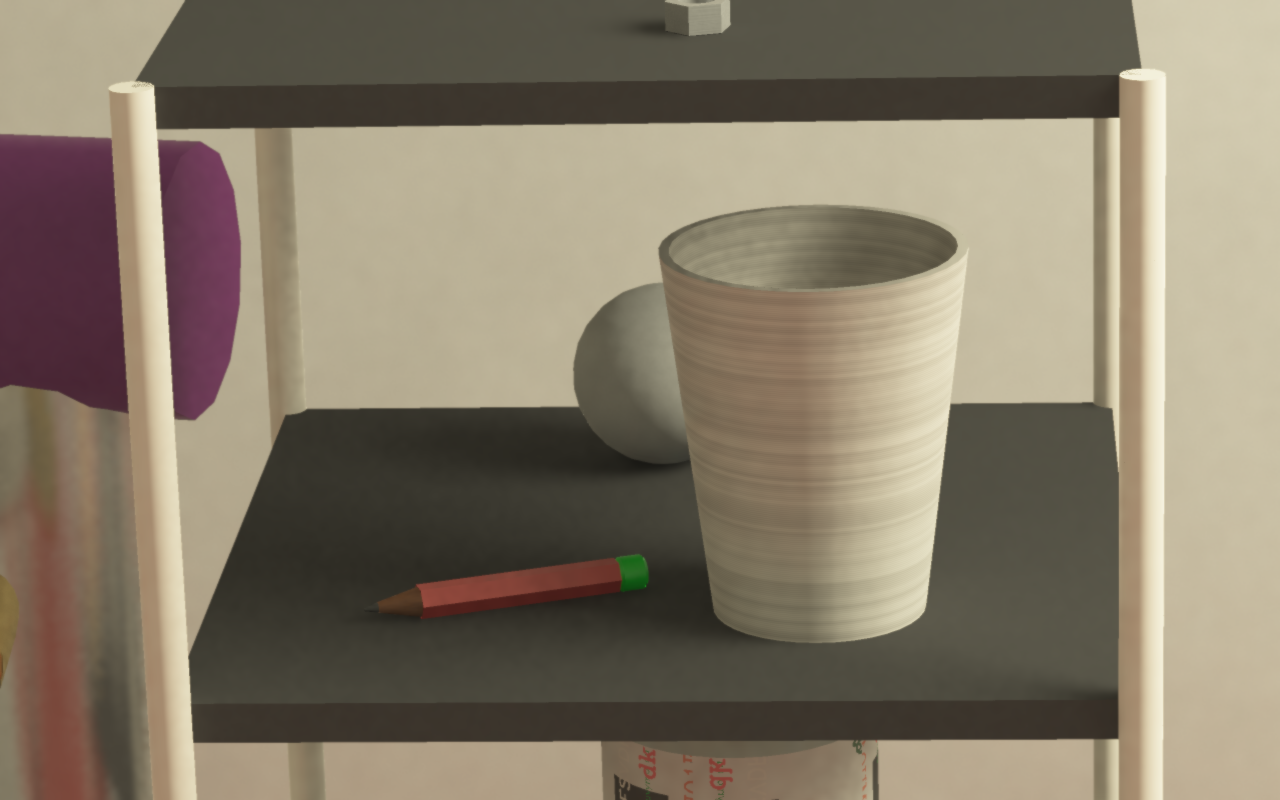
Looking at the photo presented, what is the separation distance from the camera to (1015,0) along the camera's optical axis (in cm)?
140.6

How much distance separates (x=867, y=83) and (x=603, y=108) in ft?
0.231

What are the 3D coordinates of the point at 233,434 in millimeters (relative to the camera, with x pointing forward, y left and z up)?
(2190, 177, -15)

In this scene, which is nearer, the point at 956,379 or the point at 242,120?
the point at 242,120

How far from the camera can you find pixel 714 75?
1.335m

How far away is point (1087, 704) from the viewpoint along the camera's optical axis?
1.379m

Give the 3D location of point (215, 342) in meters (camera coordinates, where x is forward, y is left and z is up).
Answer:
(1.694, 0.143, 0.019)

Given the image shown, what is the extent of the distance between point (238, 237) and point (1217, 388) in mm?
543

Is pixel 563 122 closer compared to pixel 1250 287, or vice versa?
pixel 563 122

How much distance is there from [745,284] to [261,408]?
2.461ft

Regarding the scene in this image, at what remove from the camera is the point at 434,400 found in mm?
2167

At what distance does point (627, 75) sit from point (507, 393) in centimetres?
82.8

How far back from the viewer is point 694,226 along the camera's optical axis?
4.742 feet

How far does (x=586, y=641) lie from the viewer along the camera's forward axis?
1433 millimetres

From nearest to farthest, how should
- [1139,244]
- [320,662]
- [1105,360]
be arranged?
[1139,244] < [320,662] < [1105,360]

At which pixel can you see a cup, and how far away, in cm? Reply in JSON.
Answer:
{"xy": [816, 409], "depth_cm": 139.5}

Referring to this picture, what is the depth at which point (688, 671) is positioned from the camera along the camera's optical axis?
1.408 metres

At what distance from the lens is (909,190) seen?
6.882ft
